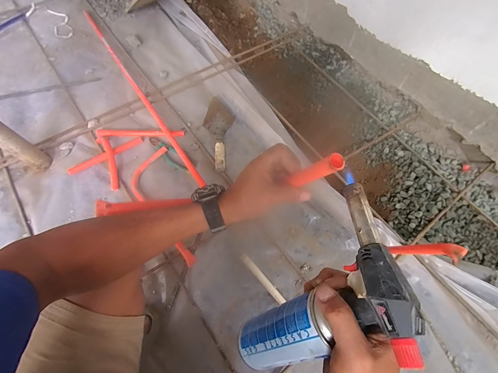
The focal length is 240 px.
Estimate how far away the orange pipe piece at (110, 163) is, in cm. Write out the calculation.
Endpoints: (102, 136), (118, 189)
Physical size ≈ 19.2 cm
Size in the image = √((118 − 102)² + (189 − 136)²) = 55 px
Depth = focal length × physical size ÷ size in the image = 240 × 19.2 ÷ 55 = 83.8 cm
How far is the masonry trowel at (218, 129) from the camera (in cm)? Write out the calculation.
Endpoints: (227, 106), (215, 170)
Physical size ≈ 23.7 cm
Size in the image = √((227 − 215)² + (170 − 106)²) = 65 px
Depth = focal length × physical size ÷ size in the image = 240 × 23.7 ÷ 65 = 87.5 cm
